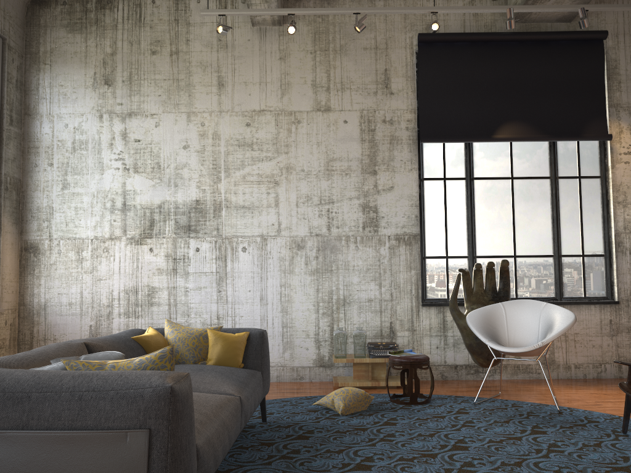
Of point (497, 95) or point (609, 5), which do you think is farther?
point (497, 95)

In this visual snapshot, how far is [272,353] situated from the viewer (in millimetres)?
6962

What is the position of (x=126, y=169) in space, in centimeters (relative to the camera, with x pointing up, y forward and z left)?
(111, 713, 247)

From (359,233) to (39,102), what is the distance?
455 cm

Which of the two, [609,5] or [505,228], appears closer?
[609,5]

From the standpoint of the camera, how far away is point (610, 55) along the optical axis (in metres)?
7.21

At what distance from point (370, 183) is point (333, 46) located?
1.89m

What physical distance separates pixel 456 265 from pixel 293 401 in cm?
288

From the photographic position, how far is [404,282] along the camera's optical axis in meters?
7.02

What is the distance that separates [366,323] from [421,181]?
199cm

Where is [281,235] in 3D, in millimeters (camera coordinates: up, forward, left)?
(240, 7065, 434)

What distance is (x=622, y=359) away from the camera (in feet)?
22.8

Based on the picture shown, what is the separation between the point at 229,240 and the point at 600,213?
487 cm

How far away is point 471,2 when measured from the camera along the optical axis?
7.27 metres

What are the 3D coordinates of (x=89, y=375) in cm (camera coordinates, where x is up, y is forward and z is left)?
(-47, 212, 88)

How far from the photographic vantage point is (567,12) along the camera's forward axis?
6.97m

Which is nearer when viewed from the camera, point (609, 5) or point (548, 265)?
point (609, 5)

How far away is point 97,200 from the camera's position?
23.3ft

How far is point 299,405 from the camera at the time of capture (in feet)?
18.0

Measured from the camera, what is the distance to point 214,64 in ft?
23.7

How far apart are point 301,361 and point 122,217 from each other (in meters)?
2.97
